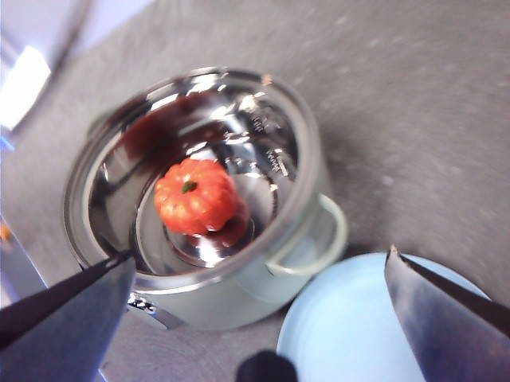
pos of the orange-red pumpkin relative to cam, x forward, y left, z up, in millimetres -> 329, 60, -5
Determine the vector, in millimetres, from the camera's origin to the steamer, with components along x forward, y left, z up. -> 286, 18, -87
